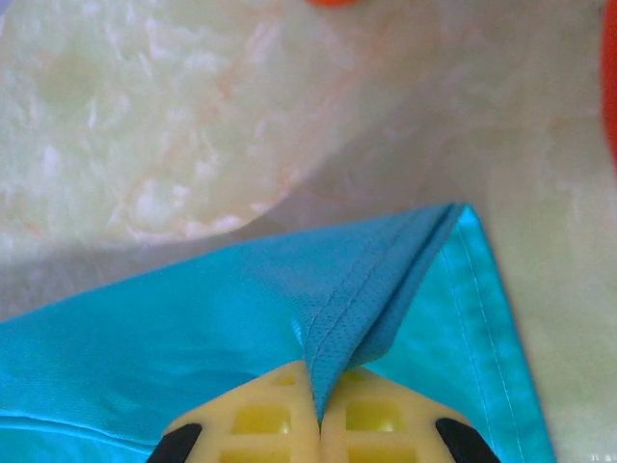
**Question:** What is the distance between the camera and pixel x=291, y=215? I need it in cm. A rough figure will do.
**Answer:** 17

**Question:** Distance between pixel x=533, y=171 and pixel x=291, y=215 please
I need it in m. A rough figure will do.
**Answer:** 0.09

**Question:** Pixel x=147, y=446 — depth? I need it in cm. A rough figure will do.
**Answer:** 19

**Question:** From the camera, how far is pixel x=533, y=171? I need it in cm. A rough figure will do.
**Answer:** 13

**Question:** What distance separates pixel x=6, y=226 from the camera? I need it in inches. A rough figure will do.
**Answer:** 11

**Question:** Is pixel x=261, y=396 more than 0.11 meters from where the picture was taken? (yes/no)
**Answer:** no

